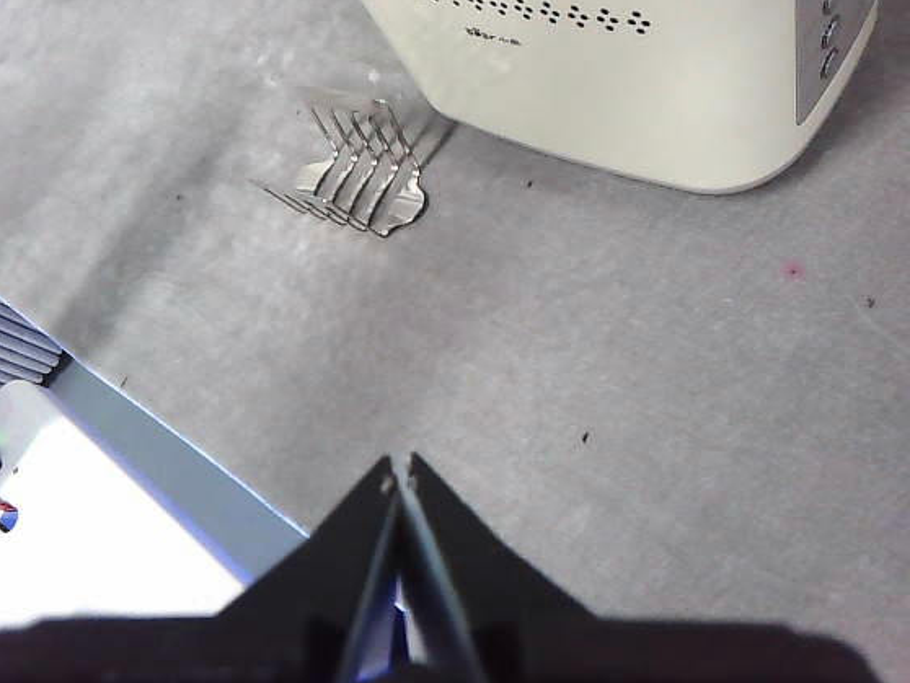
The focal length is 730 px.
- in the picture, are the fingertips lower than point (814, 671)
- no
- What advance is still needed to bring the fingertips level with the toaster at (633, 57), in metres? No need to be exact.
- 0.23 m
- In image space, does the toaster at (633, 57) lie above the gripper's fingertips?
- yes
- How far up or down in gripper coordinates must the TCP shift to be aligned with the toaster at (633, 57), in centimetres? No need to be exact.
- 7 cm up
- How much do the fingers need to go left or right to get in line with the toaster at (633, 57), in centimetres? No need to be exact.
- 10 cm to the right
